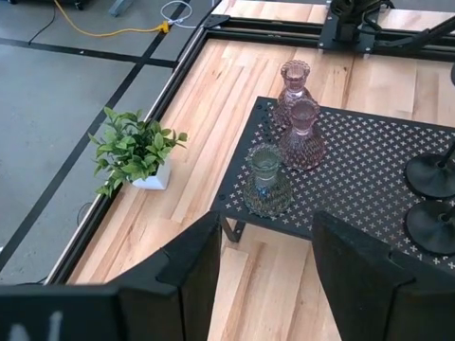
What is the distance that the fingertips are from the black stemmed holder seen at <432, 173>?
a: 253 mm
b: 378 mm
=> b
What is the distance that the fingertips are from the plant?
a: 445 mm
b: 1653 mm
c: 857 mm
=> a
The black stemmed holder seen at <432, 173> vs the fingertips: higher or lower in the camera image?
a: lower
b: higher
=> b
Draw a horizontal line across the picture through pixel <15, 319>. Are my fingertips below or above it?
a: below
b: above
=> b
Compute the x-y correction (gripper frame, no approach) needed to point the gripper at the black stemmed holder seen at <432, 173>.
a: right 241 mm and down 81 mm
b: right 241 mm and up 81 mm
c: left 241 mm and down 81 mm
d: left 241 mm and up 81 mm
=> a
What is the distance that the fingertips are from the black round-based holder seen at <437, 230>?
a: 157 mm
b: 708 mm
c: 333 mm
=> c
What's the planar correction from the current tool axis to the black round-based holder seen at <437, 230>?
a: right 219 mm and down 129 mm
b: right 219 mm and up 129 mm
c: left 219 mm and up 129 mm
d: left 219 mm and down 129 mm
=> a
